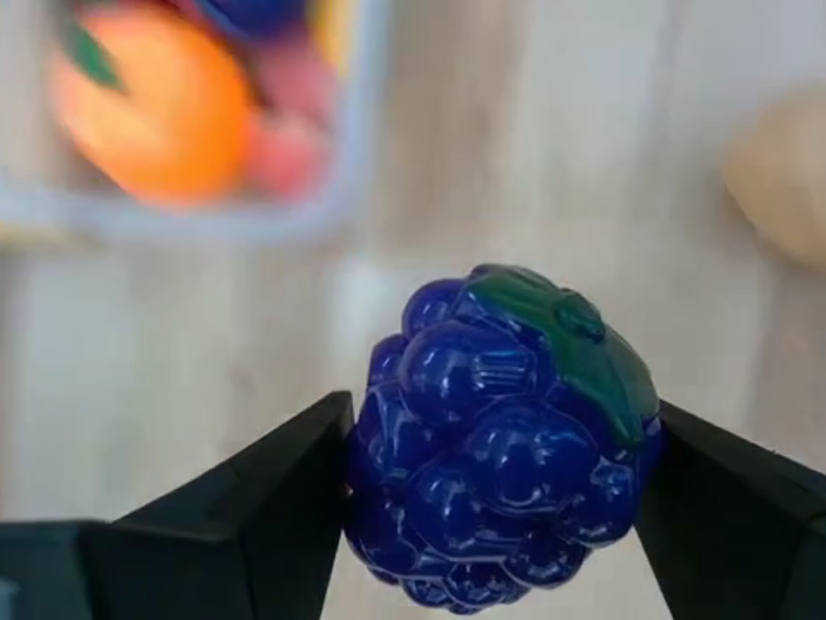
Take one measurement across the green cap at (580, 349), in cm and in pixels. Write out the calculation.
Physical size ≈ 3.5 cm
Endpoints: (496, 265), (649, 417)
Apparent size = sqrt((649 - 496)^2 + (417 - 265)^2) = 216 px
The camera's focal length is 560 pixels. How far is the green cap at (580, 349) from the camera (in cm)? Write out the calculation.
Depth = focal length * physical size / apparent size = 560 * 3.5 / 216 = 9.1 cm
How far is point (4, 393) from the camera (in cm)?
21.6
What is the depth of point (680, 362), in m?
0.17
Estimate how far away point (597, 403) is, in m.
0.08
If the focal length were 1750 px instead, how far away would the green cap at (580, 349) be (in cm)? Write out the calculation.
Depth = focal length * physical size / apparent size = 1750 * 3.5 / 216 = 28.4 cm
